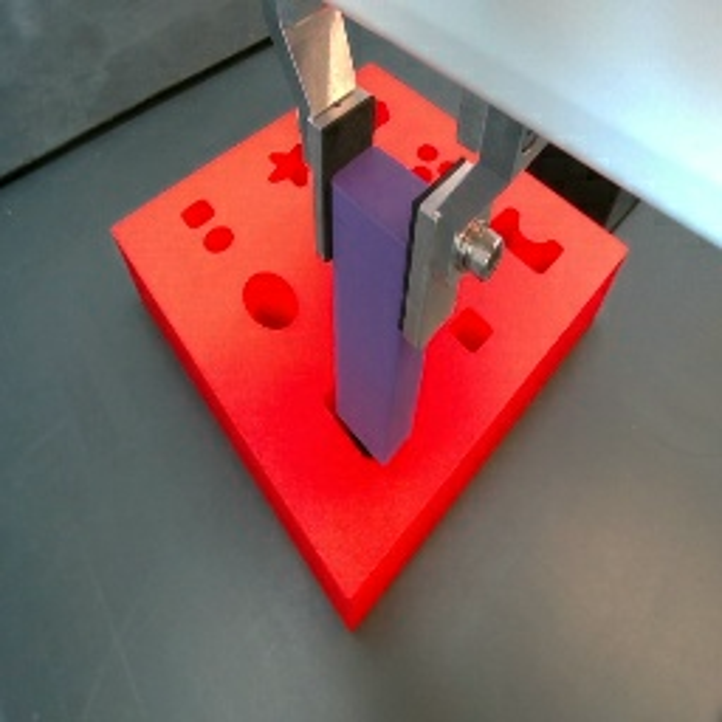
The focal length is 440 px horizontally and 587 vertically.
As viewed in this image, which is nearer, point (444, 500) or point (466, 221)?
point (466, 221)

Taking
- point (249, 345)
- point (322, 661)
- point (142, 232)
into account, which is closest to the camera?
point (322, 661)

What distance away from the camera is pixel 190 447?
0.262 meters

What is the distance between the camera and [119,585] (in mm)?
226

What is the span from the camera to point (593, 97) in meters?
0.063

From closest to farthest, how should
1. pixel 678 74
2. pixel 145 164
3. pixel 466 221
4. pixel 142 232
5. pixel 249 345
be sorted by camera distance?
pixel 678 74 < pixel 466 221 < pixel 249 345 < pixel 142 232 < pixel 145 164

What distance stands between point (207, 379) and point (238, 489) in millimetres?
54

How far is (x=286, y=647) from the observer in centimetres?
21.3

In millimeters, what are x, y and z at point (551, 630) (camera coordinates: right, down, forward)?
(97, 98, 215)

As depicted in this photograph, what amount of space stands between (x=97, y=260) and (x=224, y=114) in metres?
0.164

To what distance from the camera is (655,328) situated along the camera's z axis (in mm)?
298

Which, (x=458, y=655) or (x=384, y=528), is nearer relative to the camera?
(x=384, y=528)

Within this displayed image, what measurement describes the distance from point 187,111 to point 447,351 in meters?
0.332

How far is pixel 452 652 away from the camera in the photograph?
21.1 cm

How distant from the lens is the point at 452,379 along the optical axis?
223 mm

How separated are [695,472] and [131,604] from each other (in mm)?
313

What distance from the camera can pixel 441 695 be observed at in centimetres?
20.3

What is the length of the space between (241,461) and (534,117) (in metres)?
0.221

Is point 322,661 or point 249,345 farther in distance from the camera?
point 249,345

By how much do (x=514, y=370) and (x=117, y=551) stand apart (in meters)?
0.221

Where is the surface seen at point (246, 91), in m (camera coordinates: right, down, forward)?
(-0.104, -0.202, 0.434)

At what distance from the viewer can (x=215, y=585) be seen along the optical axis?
0.226 metres

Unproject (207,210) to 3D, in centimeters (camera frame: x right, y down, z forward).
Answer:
(-9.6, -7.6, 29.0)
